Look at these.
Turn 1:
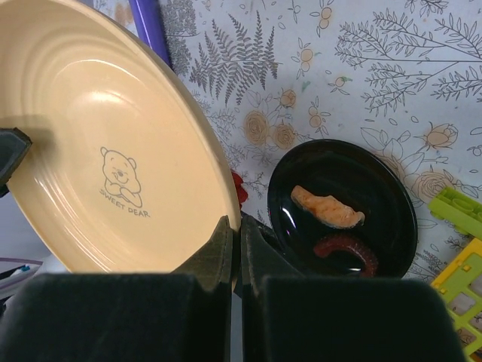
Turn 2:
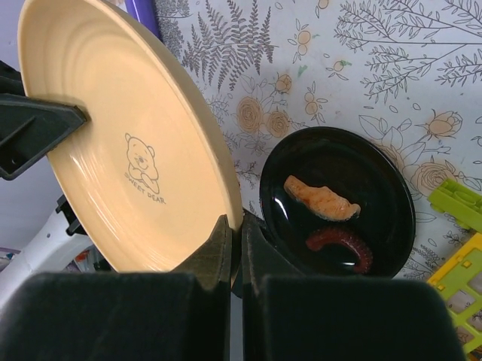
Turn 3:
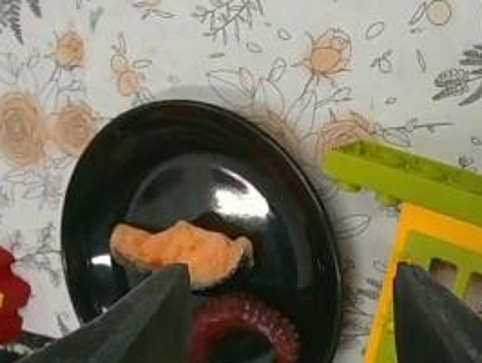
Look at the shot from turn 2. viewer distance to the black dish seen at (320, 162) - 26.4 centimetres
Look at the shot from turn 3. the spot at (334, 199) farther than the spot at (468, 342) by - 19.3 centimetres
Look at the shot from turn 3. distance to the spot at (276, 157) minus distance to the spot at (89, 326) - 17.1 centimetres
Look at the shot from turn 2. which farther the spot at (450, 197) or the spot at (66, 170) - the spot at (66, 170)
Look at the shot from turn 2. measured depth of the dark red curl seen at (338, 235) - 25.6 centimetres
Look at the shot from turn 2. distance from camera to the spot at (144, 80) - 14.8 centimetres
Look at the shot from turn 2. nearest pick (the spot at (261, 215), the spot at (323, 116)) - the spot at (323, 116)
